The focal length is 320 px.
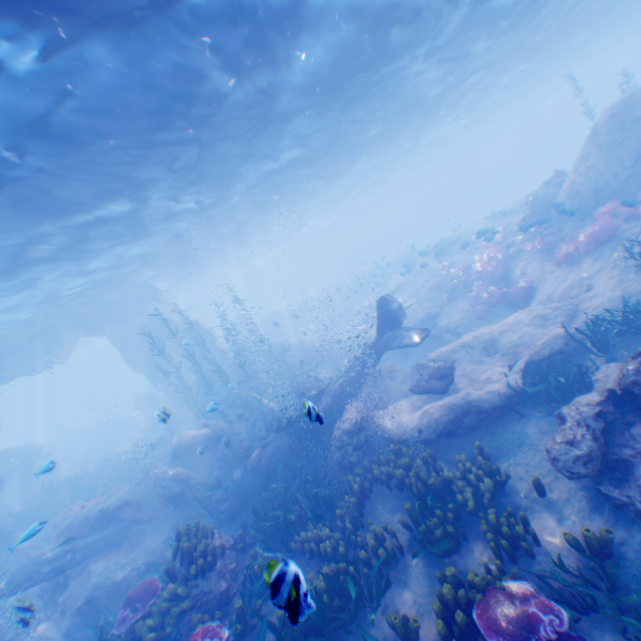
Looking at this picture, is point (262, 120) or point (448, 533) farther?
point (262, 120)

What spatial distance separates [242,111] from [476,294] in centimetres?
1542

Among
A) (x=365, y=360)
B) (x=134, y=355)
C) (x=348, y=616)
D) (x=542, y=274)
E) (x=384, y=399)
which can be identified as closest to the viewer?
(x=348, y=616)

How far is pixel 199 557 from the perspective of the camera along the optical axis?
24.0 feet

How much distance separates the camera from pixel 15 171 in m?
9.52

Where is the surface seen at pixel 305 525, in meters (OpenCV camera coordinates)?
(-0.40, 5.50, 8.63)

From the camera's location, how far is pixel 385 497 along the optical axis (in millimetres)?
8333

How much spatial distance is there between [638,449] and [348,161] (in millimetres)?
26846

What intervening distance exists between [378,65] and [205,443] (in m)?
19.5

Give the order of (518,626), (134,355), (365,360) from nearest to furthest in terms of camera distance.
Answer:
(518,626)
(365,360)
(134,355)

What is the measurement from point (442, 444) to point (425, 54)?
18.1m

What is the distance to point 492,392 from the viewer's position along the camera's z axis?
29.3 feet

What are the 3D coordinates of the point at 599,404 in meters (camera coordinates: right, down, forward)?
(5.41, 1.63, 6.22)

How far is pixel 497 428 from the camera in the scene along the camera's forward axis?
8638 mm

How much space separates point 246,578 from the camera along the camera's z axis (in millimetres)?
7208

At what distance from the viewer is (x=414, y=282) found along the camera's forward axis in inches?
1099

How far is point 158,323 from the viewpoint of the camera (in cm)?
2873

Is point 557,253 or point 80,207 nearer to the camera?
point 80,207

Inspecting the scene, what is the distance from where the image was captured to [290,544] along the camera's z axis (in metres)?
8.23

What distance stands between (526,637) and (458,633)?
1.11 meters

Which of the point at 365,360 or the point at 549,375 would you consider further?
the point at 365,360

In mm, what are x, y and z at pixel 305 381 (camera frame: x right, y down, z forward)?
(-667, 2716, 14264)

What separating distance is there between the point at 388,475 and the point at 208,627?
16.2 ft
